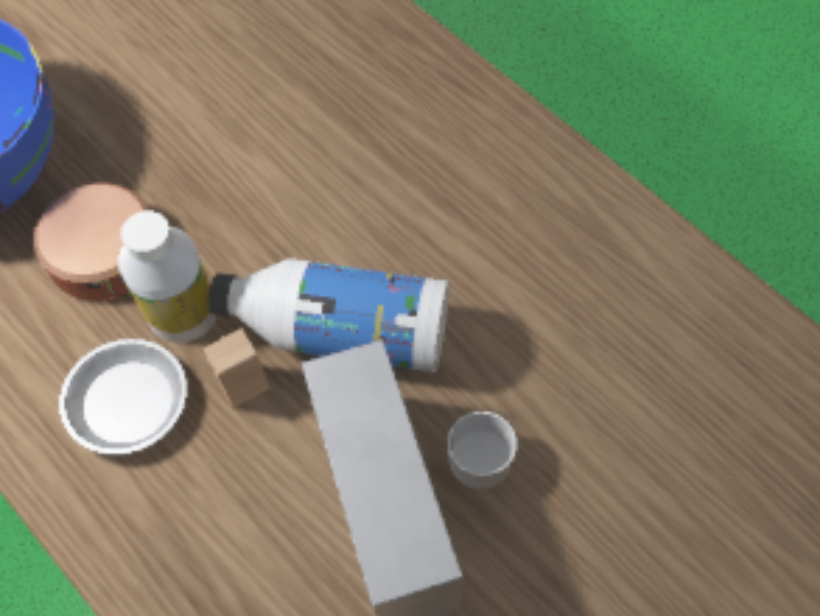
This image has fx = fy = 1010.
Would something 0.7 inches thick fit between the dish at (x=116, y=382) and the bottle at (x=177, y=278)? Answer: No
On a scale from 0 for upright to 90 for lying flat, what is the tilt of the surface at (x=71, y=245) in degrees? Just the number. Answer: 90
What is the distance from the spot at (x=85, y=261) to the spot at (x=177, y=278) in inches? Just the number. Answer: 3.8
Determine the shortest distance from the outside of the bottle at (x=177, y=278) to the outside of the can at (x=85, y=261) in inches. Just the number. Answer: 0.4
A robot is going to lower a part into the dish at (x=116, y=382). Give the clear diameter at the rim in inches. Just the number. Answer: 3.1
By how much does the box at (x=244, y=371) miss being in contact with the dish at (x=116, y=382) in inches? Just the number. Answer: 0.8
